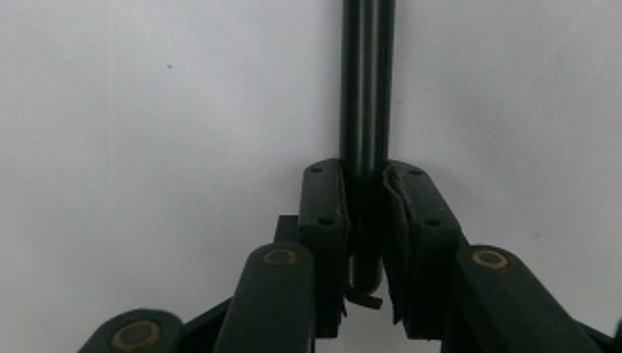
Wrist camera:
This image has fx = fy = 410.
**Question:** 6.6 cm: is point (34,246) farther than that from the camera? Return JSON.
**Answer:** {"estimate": true}

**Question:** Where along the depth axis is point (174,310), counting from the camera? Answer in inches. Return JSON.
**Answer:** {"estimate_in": 4.6}

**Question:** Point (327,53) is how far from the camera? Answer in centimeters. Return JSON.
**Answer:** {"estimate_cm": 10.3}

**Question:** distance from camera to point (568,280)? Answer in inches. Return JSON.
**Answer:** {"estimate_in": 4.4}

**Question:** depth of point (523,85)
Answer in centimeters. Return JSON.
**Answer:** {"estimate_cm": 10.2}

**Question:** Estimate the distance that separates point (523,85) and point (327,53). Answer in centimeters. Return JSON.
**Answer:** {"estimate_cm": 5.0}

